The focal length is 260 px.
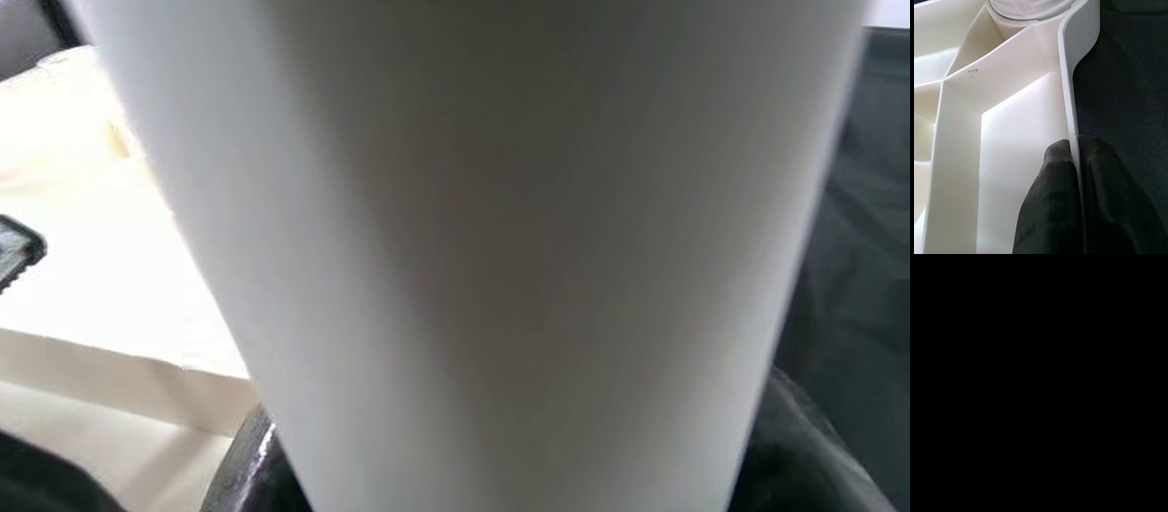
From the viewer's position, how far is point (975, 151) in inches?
5.69

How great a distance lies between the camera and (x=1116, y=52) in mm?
146

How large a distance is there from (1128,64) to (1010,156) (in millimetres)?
83

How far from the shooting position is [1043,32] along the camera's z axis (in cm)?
12.5

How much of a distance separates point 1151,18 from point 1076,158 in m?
0.115

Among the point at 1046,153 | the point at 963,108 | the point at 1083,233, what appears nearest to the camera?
the point at 1083,233

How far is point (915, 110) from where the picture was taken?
151 millimetres

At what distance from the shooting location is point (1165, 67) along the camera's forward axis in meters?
0.133

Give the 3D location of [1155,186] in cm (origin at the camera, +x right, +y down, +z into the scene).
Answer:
(5.2, 2.7, 11.3)

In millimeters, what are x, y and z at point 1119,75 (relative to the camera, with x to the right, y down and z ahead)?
(44, -28, 140)

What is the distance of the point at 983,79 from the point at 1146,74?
0.292 feet

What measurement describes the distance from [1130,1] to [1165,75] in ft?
0.193

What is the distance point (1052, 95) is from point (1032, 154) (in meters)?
0.034

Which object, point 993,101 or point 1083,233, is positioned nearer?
point 1083,233

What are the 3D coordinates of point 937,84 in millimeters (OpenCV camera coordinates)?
(-56, -23, 140)

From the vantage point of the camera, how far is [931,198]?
108 millimetres

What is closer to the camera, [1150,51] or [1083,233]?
[1083,233]

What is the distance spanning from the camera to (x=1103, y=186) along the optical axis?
63 millimetres

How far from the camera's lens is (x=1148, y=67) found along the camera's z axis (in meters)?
0.136

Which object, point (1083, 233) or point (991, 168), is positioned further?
point (991, 168)

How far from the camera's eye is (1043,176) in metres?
0.072

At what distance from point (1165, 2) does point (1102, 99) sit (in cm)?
7.5

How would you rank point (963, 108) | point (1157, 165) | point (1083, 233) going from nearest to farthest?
point (1083, 233), point (1157, 165), point (963, 108)
